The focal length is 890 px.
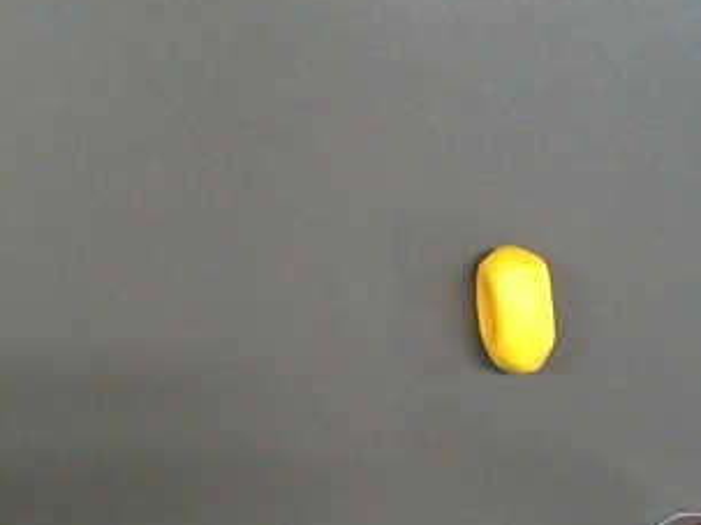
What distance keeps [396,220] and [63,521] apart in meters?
0.316

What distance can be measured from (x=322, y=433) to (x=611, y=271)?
222 mm

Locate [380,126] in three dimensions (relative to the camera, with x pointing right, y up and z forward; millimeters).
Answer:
(19, 87, 579)

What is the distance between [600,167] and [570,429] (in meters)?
0.178

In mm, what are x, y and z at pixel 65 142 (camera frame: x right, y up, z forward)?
(-185, 78, 574)

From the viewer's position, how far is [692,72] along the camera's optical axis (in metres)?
0.580

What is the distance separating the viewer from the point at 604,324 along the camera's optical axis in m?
0.604

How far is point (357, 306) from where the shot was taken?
0.597m

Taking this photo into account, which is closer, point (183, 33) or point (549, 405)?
point (183, 33)

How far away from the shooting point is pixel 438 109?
22.77 inches

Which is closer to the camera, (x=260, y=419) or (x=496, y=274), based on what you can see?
(x=496, y=274)

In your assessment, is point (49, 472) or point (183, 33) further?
point (49, 472)

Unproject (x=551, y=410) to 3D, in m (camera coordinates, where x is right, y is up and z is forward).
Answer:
(0.137, -0.102, 0.612)

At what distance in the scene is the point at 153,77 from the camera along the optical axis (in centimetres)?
56.9

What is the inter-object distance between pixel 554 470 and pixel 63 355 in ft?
1.137

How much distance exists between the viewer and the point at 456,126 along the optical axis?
58.0 cm

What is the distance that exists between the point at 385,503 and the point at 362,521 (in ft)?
0.070

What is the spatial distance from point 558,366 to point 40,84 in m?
0.389

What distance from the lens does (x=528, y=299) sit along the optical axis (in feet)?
1.811

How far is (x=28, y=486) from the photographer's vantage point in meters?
0.610

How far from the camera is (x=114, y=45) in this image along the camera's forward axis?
56.5 centimetres
